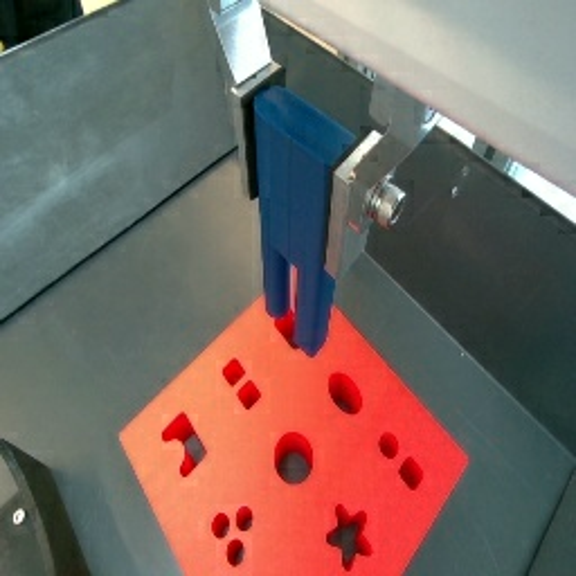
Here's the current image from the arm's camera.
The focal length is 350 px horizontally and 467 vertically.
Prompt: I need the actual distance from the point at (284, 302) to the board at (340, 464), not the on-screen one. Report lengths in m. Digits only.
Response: 0.173

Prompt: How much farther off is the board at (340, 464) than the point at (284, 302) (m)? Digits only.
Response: 0.121

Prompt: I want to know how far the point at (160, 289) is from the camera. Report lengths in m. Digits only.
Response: 0.458

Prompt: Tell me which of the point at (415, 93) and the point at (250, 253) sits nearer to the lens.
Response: point at (415, 93)

